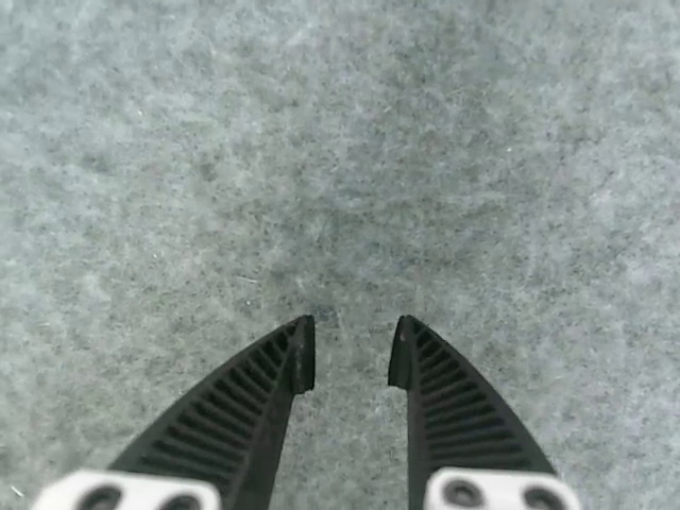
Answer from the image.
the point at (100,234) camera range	139 mm
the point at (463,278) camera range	146 mm
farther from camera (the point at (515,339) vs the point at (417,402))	The point at (515,339)
